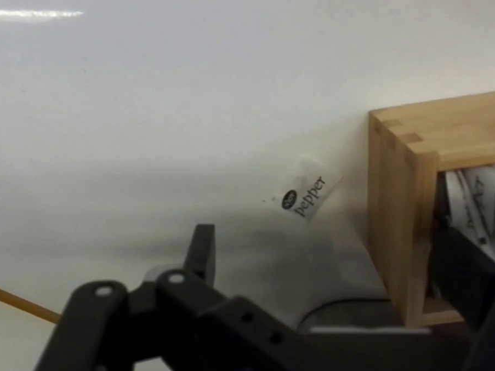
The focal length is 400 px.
The estimated width of the white paper pepper packet at pixel <309, 180> is 0.029 meters.
